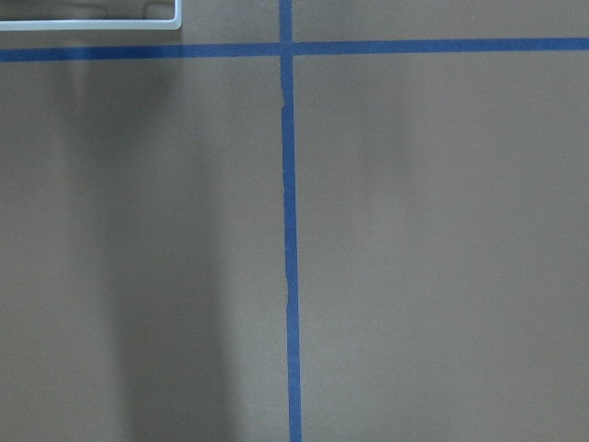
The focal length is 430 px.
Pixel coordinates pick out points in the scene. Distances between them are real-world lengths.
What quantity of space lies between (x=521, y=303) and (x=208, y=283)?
25.6cm

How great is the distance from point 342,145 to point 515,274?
0.578ft

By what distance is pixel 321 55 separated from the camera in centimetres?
33.6

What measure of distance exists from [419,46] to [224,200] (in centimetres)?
19.7

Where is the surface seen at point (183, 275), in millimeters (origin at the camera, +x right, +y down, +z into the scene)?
(-89, 43, 343)

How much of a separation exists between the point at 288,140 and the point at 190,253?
4.72 inches

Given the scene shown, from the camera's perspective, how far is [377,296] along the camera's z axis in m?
0.347

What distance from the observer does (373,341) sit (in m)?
0.349

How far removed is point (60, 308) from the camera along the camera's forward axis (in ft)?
1.122

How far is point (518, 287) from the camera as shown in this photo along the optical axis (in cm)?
34.9

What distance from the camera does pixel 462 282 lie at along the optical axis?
0.348 metres

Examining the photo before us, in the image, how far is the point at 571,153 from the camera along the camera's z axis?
13.57 inches

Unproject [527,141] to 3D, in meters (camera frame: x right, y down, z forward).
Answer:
(0.188, -0.064, 0.343)

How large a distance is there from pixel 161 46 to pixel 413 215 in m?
0.240

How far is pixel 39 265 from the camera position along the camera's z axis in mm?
340

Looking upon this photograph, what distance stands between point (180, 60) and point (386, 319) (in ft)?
0.864

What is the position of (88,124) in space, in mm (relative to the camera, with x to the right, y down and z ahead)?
(-162, -76, 335)

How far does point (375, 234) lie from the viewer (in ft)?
1.130
